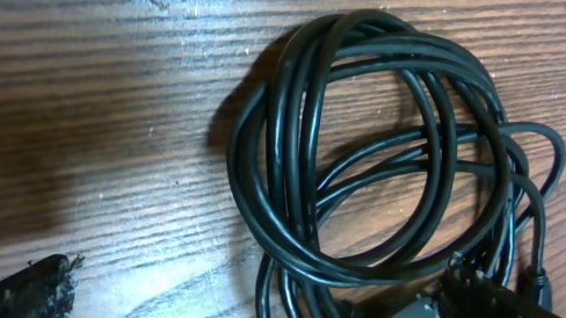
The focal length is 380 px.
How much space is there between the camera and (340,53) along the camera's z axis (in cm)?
11.4

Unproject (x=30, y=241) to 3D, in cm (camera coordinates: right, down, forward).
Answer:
(-7.4, 2.4, 10.6)

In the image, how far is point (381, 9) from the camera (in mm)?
134

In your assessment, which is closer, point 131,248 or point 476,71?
point 131,248

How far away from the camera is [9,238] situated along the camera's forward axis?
0.339ft

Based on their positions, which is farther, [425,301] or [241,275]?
[425,301]

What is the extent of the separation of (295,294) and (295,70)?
8.2cm

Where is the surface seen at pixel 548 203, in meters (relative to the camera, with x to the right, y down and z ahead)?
(0.138, 0.023, 0.205)

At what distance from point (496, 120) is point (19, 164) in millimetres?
168

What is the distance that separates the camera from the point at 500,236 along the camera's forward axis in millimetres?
173

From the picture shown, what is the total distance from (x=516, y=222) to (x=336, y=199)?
0.109 m

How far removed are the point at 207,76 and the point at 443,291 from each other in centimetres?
8.9

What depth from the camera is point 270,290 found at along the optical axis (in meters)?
0.146

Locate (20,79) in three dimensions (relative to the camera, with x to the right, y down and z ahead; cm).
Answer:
(-7.0, -2.1, 9.5)

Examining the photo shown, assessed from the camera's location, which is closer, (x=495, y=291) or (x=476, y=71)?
(x=495, y=291)

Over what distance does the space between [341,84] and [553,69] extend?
0.116m

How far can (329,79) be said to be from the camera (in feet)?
0.393

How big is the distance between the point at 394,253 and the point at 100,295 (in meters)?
0.098

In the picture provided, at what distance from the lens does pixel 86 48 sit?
9.9 centimetres

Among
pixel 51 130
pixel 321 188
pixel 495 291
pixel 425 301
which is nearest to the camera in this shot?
pixel 495 291

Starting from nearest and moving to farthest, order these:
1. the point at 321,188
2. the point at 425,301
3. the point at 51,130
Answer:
the point at 51,130
the point at 321,188
the point at 425,301

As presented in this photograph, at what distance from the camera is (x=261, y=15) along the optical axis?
117 mm

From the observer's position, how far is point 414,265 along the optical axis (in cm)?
12.9
